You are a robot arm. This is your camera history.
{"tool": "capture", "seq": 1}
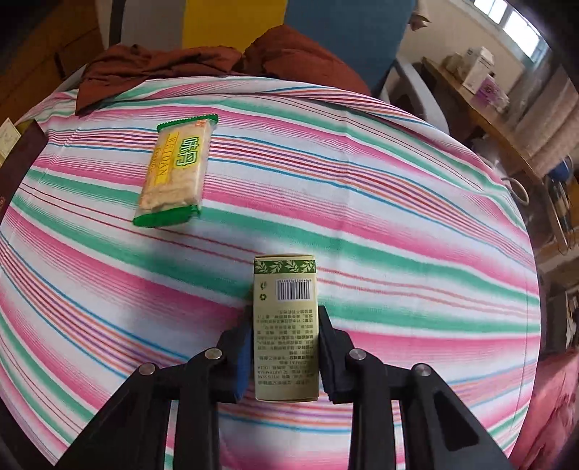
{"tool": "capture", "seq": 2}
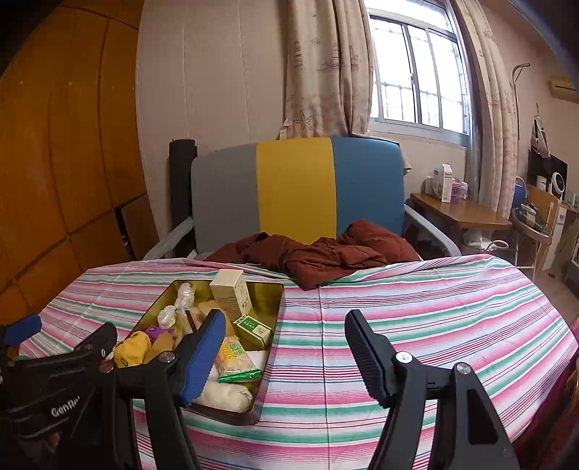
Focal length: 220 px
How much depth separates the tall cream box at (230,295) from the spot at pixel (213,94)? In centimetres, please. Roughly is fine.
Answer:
The gap is 67 centimetres.
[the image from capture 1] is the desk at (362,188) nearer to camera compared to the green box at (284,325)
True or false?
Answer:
false
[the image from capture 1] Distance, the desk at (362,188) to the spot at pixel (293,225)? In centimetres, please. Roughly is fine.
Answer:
Close to 7 centimetres.
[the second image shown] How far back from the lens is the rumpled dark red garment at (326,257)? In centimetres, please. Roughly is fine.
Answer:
The rumpled dark red garment at (326,257) sits about 57 centimetres away.
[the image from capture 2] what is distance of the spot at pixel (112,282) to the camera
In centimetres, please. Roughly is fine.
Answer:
Roughly 60 centimetres from the viewpoint.
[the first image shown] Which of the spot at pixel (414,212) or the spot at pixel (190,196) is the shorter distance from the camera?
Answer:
The closer one is the spot at pixel (190,196).
